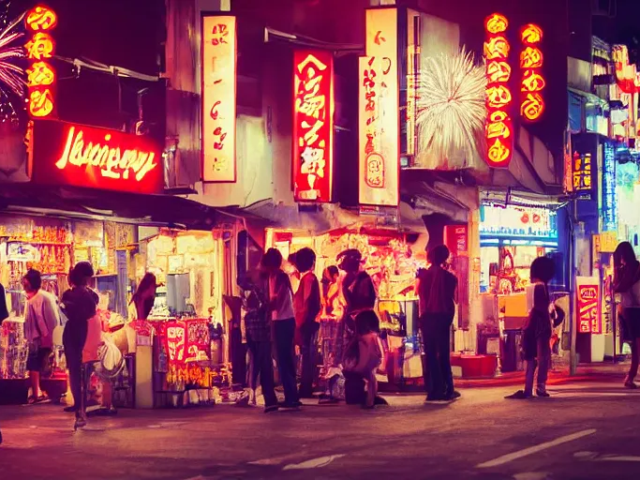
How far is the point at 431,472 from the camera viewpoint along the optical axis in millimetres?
10230

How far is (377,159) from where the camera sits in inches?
1002

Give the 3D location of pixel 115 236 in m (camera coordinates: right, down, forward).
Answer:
(-3.64, -0.06, 22.21)

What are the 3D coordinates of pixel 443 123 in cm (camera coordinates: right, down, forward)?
(287, -271, 2889)

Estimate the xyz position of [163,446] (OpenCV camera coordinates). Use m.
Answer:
(-1.56, 2.06, 12.42)

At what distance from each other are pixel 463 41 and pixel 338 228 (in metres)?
8.94

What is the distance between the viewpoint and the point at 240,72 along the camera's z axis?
2443 centimetres

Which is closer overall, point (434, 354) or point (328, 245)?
point (434, 354)

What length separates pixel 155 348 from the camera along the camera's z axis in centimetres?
1693

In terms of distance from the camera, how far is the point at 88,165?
2032 centimetres

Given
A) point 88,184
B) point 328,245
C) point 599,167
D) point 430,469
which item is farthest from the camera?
point 599,167

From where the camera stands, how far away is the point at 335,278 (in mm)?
21515

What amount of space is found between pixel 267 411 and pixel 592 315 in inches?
463

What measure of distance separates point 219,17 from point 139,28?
1.65 m

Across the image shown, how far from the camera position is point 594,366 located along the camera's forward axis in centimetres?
2585

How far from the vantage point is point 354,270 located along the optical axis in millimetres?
18138

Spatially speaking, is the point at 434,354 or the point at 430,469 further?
the point at 434,354

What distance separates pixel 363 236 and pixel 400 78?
543 cm

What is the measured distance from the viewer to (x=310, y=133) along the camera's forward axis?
23.9m

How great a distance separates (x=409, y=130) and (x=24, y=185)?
402 inches

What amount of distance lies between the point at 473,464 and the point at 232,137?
12753 millimetres

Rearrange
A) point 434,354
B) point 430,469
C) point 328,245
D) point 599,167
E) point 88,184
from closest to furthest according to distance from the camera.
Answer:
1. point 430,469
2. point 434,354
3. point 88,184
4. point 328,245
5. point 599,167

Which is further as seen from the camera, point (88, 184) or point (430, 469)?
point (88, 184)
